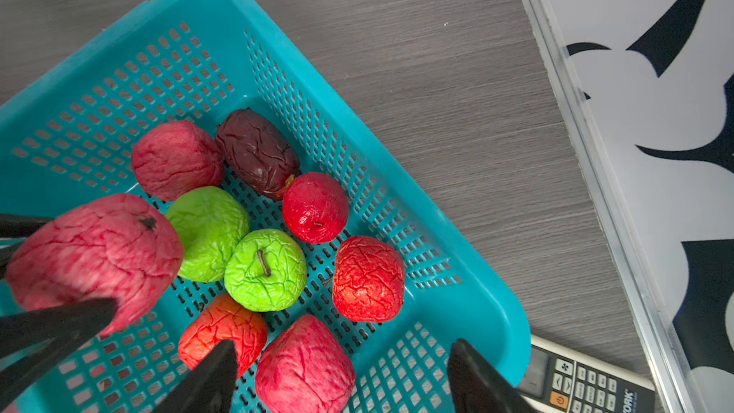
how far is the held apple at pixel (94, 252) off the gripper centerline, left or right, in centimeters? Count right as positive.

-11.7

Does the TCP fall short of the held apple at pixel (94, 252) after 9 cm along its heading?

no

